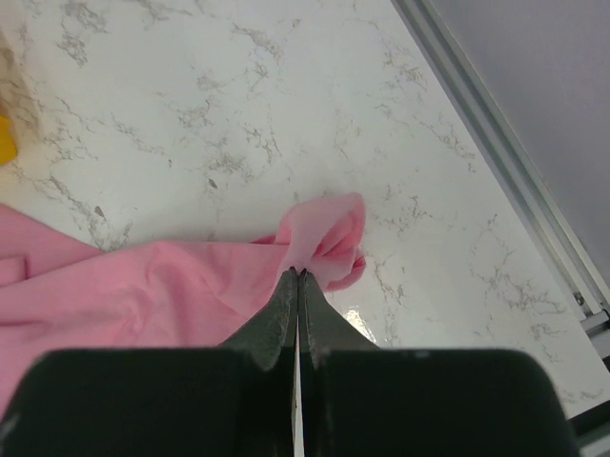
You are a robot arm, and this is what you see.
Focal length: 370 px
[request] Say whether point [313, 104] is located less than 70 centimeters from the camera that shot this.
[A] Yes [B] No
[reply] A
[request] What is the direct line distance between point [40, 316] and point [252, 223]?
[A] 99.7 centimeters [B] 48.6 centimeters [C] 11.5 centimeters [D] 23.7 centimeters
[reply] D
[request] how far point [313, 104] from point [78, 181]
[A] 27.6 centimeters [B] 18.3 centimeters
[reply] A
